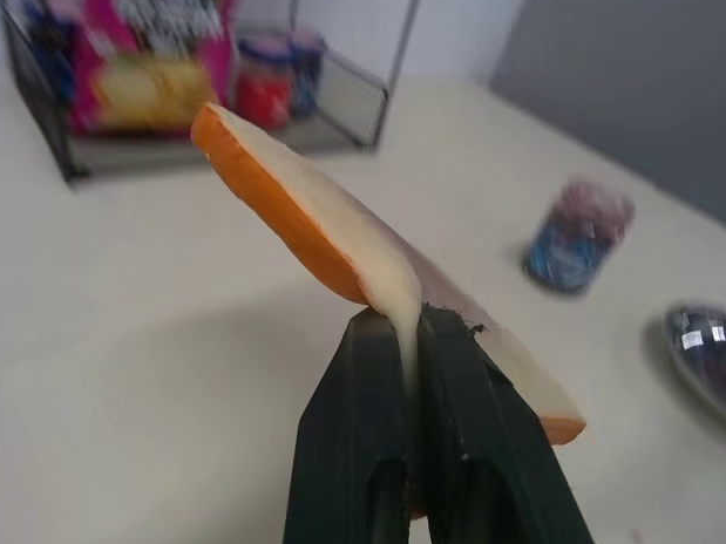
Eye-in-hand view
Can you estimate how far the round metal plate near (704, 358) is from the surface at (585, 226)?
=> 5.5 inches.
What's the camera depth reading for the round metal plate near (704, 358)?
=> 13.9 inches.
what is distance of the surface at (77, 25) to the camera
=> 13.5 inches.
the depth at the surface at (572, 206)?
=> 13.7 inches.
